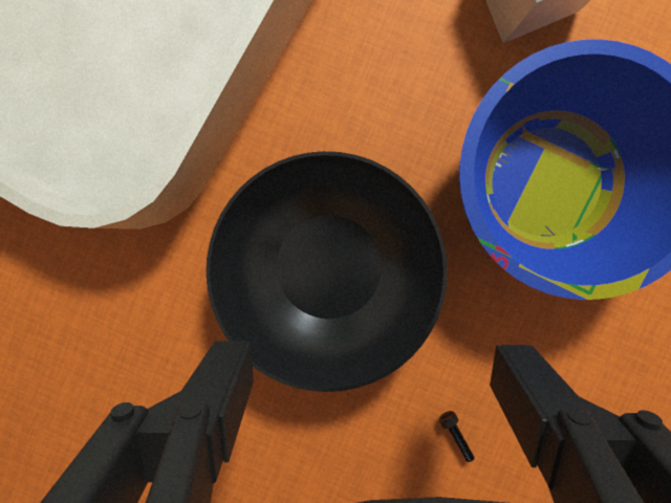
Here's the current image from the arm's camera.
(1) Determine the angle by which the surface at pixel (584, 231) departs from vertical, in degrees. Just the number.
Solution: 38
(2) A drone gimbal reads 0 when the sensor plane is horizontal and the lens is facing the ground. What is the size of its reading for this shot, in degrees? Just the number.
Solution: 3
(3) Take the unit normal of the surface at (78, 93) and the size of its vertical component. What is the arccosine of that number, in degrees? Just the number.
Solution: 0
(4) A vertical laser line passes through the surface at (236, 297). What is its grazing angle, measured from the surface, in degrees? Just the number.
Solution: 35
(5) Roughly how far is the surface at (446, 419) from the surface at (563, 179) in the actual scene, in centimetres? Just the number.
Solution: 10.7
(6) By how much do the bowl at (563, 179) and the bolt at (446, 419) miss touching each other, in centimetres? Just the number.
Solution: 6.5
